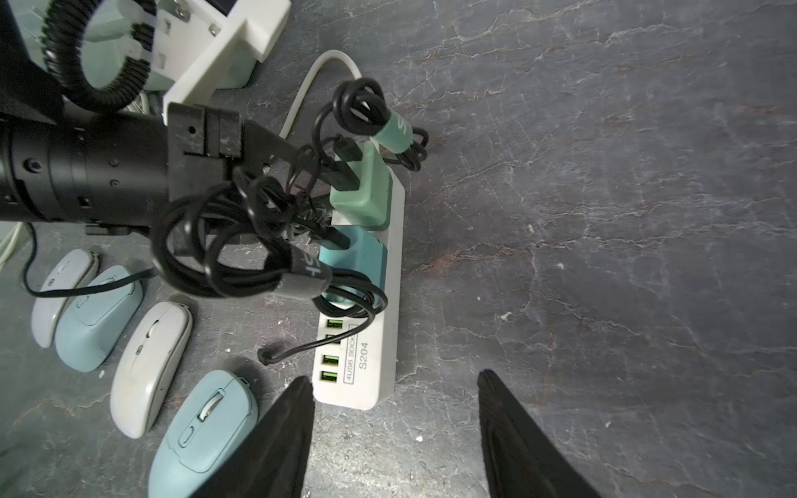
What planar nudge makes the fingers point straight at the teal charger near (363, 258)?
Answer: 0.7 in to the left and 0.4 in up
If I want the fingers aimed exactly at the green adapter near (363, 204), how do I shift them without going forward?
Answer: 0.7 in to the left and 1.4 in up
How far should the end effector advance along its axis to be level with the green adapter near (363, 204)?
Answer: 3.4 in
